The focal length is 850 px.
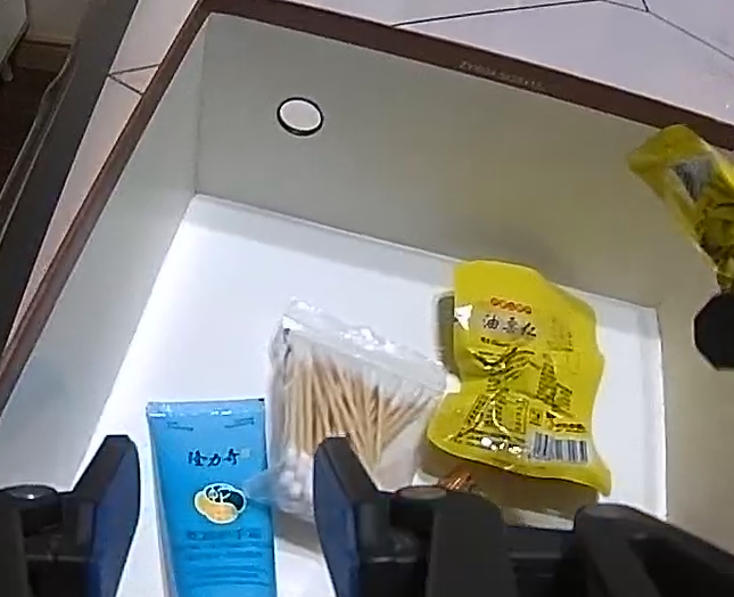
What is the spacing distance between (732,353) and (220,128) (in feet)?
0.83

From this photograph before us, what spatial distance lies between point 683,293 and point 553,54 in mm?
238

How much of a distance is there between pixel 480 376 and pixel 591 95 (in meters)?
0.12

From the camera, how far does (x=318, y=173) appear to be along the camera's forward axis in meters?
0.38

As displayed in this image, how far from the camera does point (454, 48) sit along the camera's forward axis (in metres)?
0.33

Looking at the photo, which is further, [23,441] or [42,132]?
[42,132]

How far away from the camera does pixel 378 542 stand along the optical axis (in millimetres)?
102

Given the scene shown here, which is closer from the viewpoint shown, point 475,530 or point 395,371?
point 475,530

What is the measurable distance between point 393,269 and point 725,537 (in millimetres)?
195

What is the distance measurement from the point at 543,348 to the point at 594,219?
6.4 cm

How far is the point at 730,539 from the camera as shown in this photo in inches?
11.36

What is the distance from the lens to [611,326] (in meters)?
0.41

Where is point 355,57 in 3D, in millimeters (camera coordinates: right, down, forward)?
(-3, -97, 334)

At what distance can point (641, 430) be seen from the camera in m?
0.37

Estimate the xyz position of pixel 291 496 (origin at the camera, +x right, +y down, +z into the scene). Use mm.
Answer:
(-25, 69, 290)

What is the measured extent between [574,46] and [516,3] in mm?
57

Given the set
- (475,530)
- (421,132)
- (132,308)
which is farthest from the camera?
(421,132)

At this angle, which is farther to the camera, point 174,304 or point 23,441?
point 174,304

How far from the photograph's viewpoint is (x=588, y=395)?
36.5 cm

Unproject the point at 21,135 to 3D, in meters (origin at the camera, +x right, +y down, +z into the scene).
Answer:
(-0.606, -0.288, 1.389)

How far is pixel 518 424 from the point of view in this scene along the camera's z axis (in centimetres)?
34.4

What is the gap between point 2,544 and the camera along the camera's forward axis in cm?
8.3

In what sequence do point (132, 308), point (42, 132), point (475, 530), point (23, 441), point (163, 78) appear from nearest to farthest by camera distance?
1. point (475, 530)
2. point (23, 441)
3. point (163, 78)
4. point (132, 308)
5. point (42, 132)
